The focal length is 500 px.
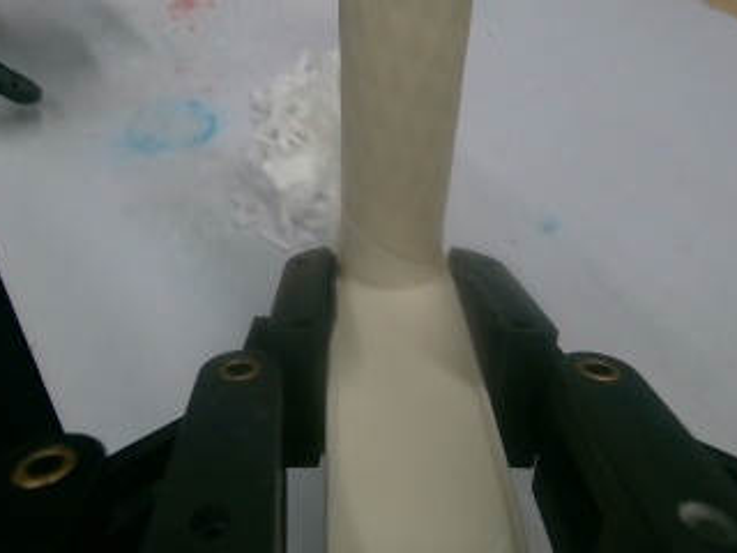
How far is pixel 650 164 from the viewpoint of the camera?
0.922 ft

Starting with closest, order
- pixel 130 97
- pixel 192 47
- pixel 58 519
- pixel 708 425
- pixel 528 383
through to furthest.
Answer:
pixel 58 519 < pixel 528 383 < pixel 708 425 < pixel 130 97 < pixel 192 47

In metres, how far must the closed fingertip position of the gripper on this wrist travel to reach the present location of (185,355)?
0.121

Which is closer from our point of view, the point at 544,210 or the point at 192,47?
the point at 544,210

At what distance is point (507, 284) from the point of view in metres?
0.094

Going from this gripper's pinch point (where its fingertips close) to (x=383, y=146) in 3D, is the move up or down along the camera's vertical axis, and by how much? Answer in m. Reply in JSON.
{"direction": "up", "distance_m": 0.029}

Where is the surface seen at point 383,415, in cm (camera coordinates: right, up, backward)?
(0.2, -2.2, -7.9)

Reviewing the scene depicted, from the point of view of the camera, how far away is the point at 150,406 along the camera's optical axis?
18.8 cm

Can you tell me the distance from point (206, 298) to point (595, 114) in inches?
9.76

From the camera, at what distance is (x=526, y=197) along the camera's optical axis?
10.29 inches

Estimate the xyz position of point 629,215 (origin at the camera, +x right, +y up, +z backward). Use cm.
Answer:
(13.3, 3.1, -25.9)

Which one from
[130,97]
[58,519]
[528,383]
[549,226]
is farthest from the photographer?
[130,97]

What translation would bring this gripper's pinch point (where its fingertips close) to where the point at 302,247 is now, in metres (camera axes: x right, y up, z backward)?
(-0.035, 0.020, -0.119)

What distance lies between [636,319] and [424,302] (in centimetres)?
16.8

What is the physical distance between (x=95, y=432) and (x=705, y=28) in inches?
17.91

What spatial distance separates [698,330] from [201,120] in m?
0.270

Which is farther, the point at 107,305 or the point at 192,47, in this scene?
the point at 192,47

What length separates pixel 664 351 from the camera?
0.709ft

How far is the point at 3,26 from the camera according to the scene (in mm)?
320

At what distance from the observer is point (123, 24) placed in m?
0.329

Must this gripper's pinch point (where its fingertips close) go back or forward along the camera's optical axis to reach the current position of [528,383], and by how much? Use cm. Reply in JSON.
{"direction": "back", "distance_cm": 3.2}

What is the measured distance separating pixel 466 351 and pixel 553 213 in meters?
0.190

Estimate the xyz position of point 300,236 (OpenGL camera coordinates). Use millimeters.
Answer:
(-32, 19, -235)

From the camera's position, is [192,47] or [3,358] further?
[192,47]

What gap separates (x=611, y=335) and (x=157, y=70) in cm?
29.2

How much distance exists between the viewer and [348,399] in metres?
0.081

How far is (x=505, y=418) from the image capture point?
0.269ft
